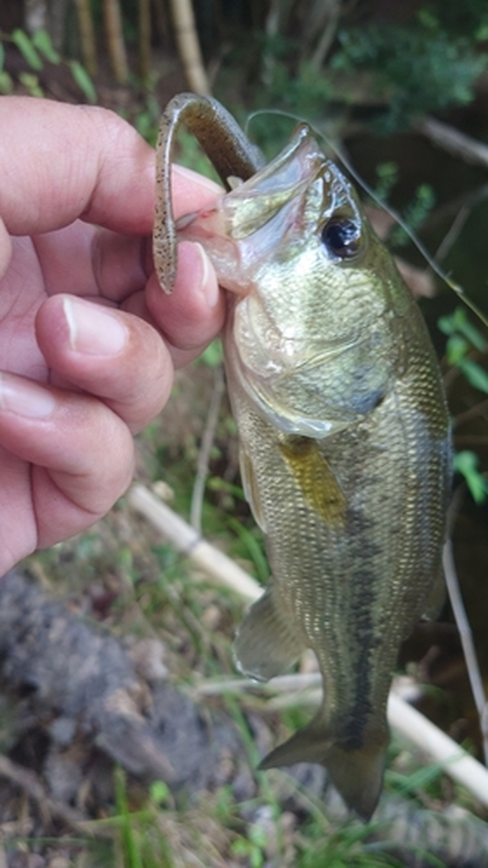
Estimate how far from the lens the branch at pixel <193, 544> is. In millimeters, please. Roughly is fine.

507

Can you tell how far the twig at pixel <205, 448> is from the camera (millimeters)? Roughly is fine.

576

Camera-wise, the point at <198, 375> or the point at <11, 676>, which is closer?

point at <11, 676>

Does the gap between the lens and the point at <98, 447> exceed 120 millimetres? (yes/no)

yes

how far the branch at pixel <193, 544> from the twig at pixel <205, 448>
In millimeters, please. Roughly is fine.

83

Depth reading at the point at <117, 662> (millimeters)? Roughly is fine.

411

